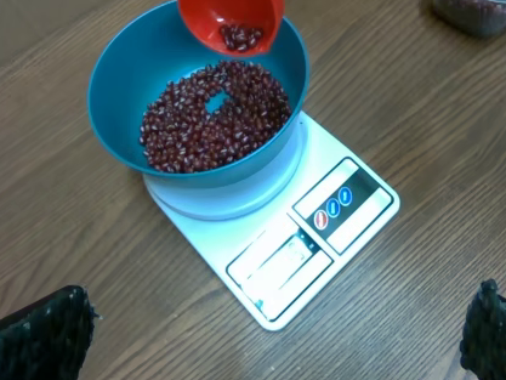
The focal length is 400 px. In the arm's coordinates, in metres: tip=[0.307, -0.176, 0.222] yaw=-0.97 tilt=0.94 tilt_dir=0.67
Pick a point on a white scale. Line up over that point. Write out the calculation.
White scale: pixel (278, 227)
Going straight down, the gripper lands at: (310, 355)
Gap right in the image ≈ -0.024 m
Gap up in the image ≈ 0.093 m
Image right, in the arm's axes = (cos(yaw), sin(yaw)) = (cos(-0.97), sin(-0.97)) = (0.565, -0.825)
Image up, in the arm's axes = (-sin(yaw), cos(yaw)) = (0.825, 0.565)
Move = gap right × image right + gap up × image up = -0.024 × (0.565, -0.825) + 0.093 × (0.825, 0.565) = (0.063, 0.072) m
Target = tip + move = (0.307, -0.176) + (0.063, 0.072) = (0.370, -0.104) m
Length of the move = √(0.063² + 0.072²) = 0.096 m
Lined up already (within 0.02 m)? 0.096 ≥ 0.02, so no
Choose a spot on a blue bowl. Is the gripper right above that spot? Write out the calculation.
Blue bowl: pixel (154, 52)
Going straight down, the gripper lands at: (310, 355)
Gap right in the image ≈ -0.129 m
Gap up in the image ≈ 0.236 m
Image right, in the arm's axes = (cos(yaw), sin(yaw)) = (cos(-0.97), sin(-0.97)) = (0.565, -0.825)
Image up, in the arm's axes = (-sin(yaw), cos(yaw)) = (0.825, 0.565)
Move = gap right × image right + gap up × image up = -0.129 × (0.565, -0.825) + 0.236 × (0.825, 0.565) = (0.122, 0.240) m
Target = tip + move = (0.307, -0.176) + (0.122, 0.240) = (0.429, 0.064) m
Length of the move = √(0.122² + 0.240²) = 0.269 m
Lined up (within 0.02 m)? 0.269 ≥ 0.02, so no
